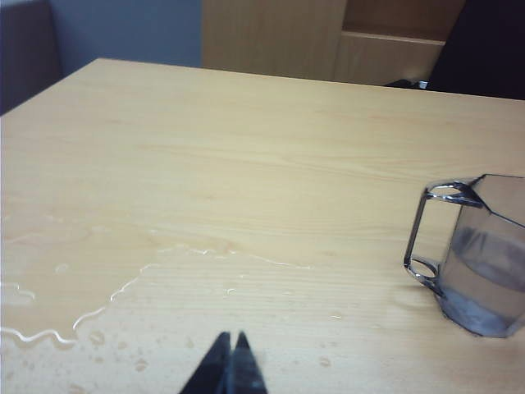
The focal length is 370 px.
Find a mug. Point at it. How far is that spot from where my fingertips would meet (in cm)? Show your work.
Where the fingertips would meet: at (233, 347), depth ~ 9.5 cm
Mug: at (475, 255), depth ~ 25.5 cm
Forward = object depth - fingertip depth = 25.5 - 9.5 = 16.0 cm
Right of the fingertips ~ 14.9 cm
Down from the fingertips ~ 0.1 cm
Distance = sqrt(forward**2 + right**2 + down**2) = sqrt(16.0**2 + 14.9**2 + 0.1**2) = 21.9 cm
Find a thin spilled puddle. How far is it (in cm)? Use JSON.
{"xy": [99, 296], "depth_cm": 28.2}
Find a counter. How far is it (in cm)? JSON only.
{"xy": [247, 148], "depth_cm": 52.4}
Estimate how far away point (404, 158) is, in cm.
54.2
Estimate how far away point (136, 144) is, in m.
0.503
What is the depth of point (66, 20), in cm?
177.7
